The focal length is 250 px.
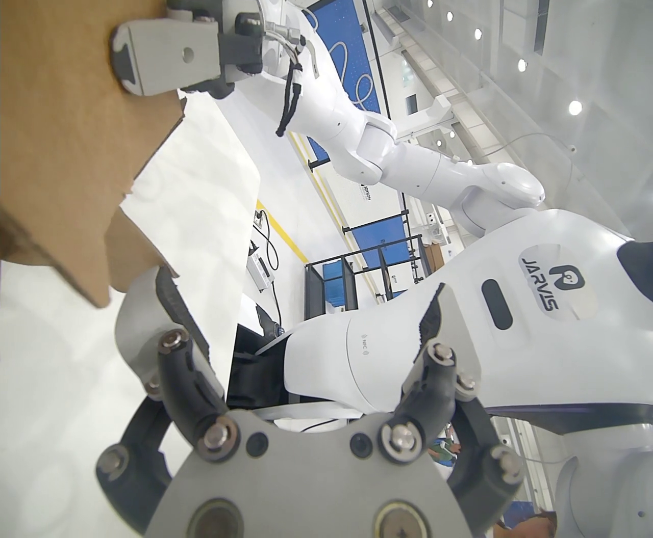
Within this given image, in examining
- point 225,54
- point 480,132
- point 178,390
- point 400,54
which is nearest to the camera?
point 178,390

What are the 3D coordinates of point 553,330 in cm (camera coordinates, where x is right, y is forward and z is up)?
(26.6, 25.2, -6.3)

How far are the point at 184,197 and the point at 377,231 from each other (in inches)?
147.21

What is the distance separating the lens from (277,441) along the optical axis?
5.6 centimetres

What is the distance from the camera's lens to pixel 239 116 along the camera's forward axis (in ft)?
6.356

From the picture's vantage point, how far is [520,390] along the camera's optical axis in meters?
0.280

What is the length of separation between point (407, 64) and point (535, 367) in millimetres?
6390

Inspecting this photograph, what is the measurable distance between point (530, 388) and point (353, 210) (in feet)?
12.596

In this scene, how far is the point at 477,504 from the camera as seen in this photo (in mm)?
54

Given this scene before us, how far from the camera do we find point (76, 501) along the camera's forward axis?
17.6 centimetres

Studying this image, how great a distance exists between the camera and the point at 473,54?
4009 millimetres

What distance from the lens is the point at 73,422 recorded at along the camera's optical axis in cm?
19.4

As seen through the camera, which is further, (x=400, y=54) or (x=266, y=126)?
(x=400, y=54)

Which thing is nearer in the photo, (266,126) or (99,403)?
(99,403)

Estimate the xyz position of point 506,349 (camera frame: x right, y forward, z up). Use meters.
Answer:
(0.239, 0.288, -0.093)

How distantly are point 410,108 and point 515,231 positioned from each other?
6071mm

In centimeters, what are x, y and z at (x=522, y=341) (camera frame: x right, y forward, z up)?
(24.8, 27.5, -8.0)

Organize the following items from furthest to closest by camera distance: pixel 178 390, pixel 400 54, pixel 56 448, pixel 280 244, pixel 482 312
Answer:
pixel 400 54 → pixel 280 244 → pixel 482 312 → pixel 56 448 → pixel 178 390

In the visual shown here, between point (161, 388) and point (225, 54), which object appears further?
point (225, 54)

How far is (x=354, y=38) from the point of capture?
219.1 cm

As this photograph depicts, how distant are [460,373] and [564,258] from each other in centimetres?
31.9

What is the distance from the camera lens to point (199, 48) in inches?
3.48

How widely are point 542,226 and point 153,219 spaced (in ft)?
1.728
